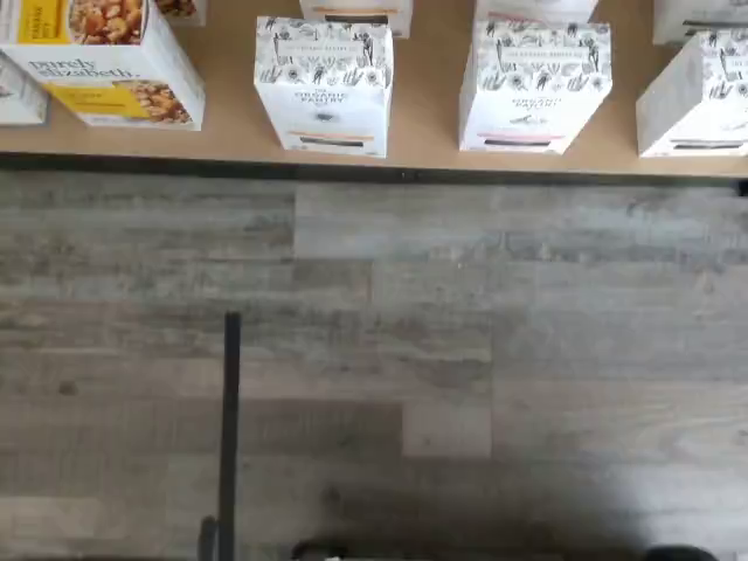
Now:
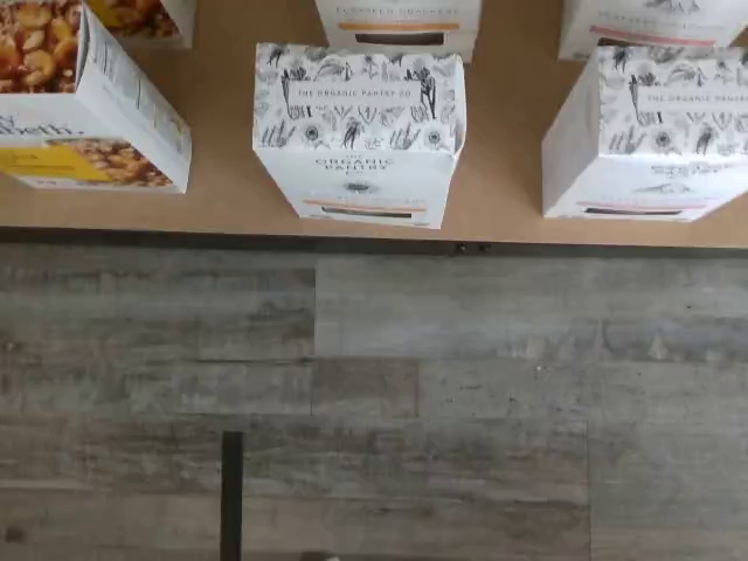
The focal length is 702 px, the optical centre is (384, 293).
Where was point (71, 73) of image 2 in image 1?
[138, 32]
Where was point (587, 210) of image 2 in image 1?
[486, 142]
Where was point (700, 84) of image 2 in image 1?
[540, 45]
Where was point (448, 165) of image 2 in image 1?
[382, 97]
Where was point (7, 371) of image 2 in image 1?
[60, 267]
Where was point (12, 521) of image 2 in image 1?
[63, 379]
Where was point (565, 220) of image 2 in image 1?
[474, 152]
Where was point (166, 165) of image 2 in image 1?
[189, 106]
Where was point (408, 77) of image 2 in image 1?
[355, 38]
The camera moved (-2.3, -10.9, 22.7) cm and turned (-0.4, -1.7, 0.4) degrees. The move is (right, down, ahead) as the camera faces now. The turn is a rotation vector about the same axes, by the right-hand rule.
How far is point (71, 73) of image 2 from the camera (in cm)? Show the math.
Same point in image 1: (138, 32)
Lens distortion: small
With the camera's turn undone = (138, 32) rotated by (0.4, 1.7, -0.4) degrees = (159, 31)
Disparity in x = 159 - 71 = 88 px
Pixels from centre = 159 - 384 = -225 px
Depth = (focal length * move right - pixels from centre * move ahead) / disparity = (702 * (-2.3) - (-225) * 22.7) / 88 = (-1614.6 - (-5107.5)) / 88 = 3492.9 / 88 = 39.7 cm
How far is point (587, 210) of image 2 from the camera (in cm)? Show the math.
Same point in image 1: (486, 142)
Lens distortion: small
With the camera's turn undone = (486, 142) rotated by (0.4, 1.7, -0.4) degrees = (506, 135)
Disparity in x = 506 - 587 = -81 px
Pixels from centre = 506 - 384 = 122 px
Depth = (focal length * move right - pixels from centre * move ahead) / disparity = (702 * (-2.3) - 122 * 22.7) / (-81) = (-1614.6 - 2769.4) / (-81) = -4384 / (-81) = 54.1 cm
